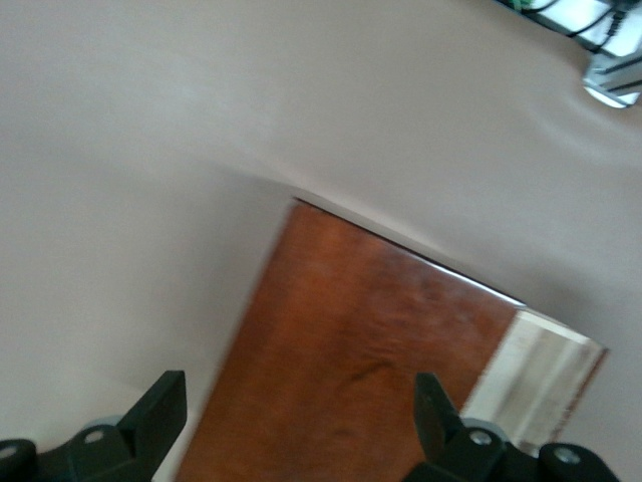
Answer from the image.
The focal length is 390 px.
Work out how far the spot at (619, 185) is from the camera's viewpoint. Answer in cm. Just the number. 59.4
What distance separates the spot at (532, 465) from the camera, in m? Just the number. 0.100
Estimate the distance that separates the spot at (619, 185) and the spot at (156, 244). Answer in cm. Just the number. 71.8
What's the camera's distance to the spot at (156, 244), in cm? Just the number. 59.7
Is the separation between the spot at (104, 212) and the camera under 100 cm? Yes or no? Yes.
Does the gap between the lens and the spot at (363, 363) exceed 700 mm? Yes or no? No.
